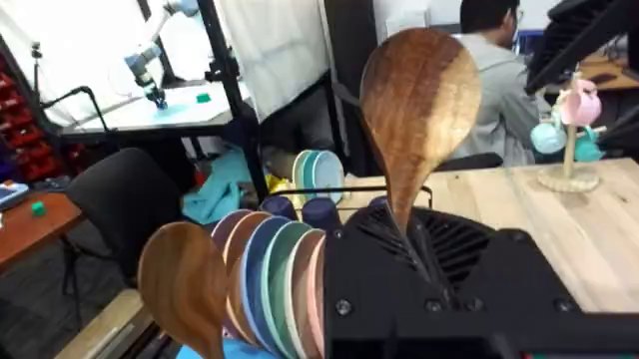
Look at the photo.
Operator: Please compute the straight-line distance between the brown wooden spoon seen at (417, 110) and point (496, 59). Answer in cm.
Robot: ~129cm
Operator: distance from camera to the brown wooden spoon seen at (417, 110) in cm?
Robot: ~17cm
Operator: Depth of point (581, 241) from the viewer in cm?
Robot: ~56cm
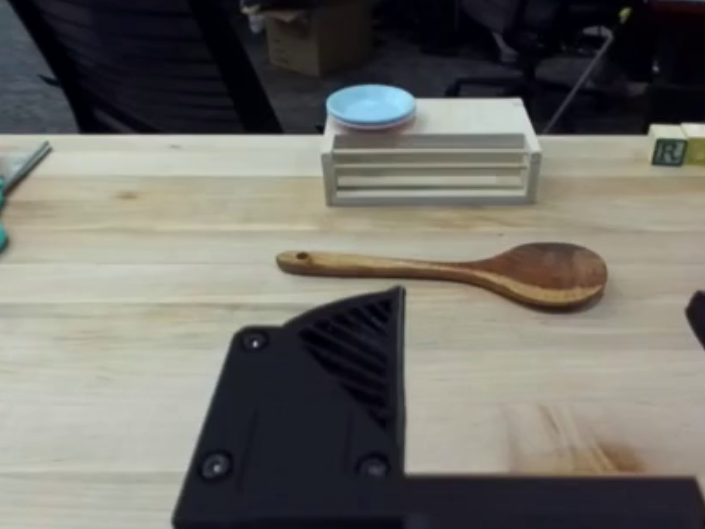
Operator: Please compute the straight-line distance between the cardboard box seen at (320, 23) and point (47, 446). Answer in cm.
Robot: ~287cm
Operator: distance from camera to point (247, 177) in cm?
Robot: ~60cm
Operator: Depth of the cardboard box seen at (320, 23) from the viewer in cm?
Robot: ~296cm
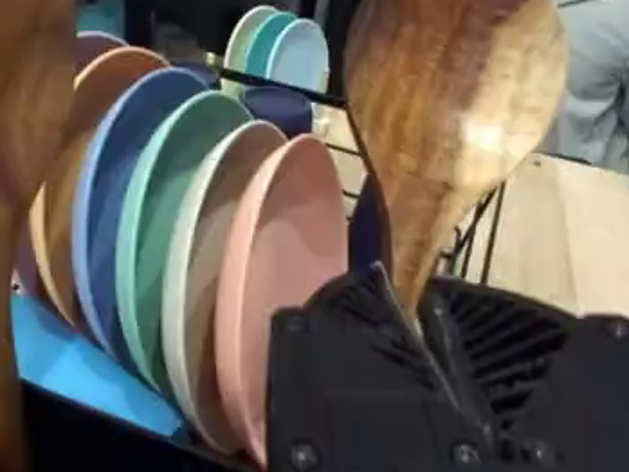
Operator: Please compute the straight-line distance between point (530, 27) and the brown wooden spoon seen at (449, 81). Answer in cm.
Robot: ~3cm
Operator: distance from camera to point (105, 283) in cm?
Robot: ~29cm
Operator: Depth of the brown wooden spoon seen at (449, 81) from the viewer in cm?
Robot: ~21cm
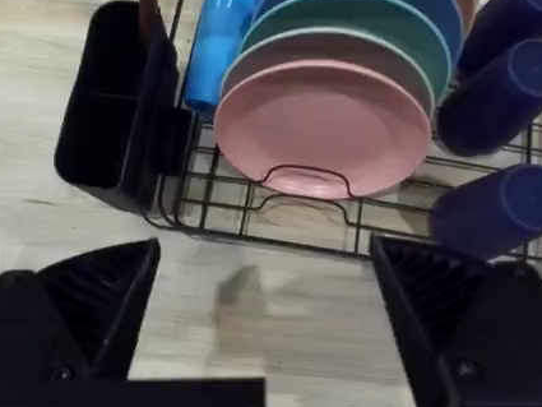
Operator: Please compute the straight-line distance between point (256, 334) and the rack seen at (355, 204). Answer in cm.
Robot: ~16cm
Operator: distance from camera to the rack seen at (355, 204) in cm?
Robot: ~47cm
Operator: Depth of point (536, 221) from the viewer in cm?
Robot: ~34cm
